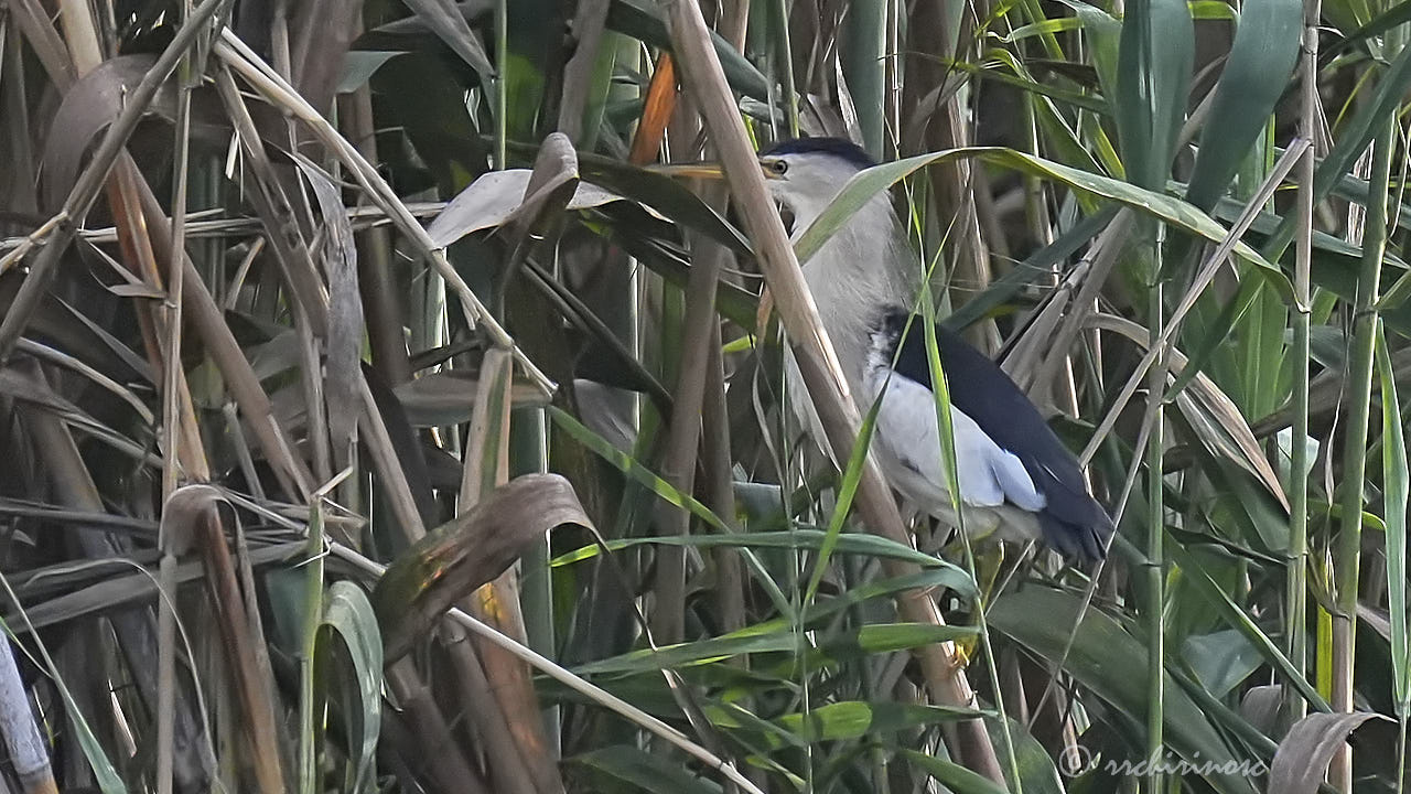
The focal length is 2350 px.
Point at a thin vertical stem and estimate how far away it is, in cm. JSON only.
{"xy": [1154, 527], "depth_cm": 94.1}
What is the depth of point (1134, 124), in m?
0.93
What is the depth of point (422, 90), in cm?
100.7
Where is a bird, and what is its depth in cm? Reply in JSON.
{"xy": [900, 371], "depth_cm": 115.7}
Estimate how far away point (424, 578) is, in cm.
85.9
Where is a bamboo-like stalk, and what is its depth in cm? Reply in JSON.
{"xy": [686, 418], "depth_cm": 99.1}
